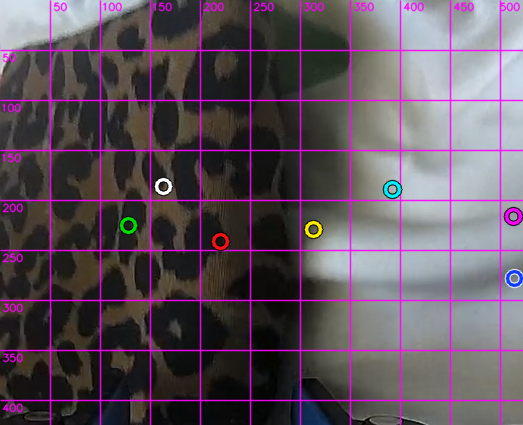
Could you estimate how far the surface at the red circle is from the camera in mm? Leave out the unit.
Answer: 146
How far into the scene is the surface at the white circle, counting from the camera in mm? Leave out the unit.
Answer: 160
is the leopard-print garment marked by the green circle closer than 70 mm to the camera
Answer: No
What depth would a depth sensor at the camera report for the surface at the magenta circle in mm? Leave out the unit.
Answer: 131
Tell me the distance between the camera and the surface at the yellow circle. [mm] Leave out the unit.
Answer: 164
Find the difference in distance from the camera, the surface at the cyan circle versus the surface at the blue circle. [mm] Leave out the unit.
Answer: 25
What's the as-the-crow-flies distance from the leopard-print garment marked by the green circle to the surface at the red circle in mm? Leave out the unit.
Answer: 40
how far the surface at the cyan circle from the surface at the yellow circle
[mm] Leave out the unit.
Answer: 24
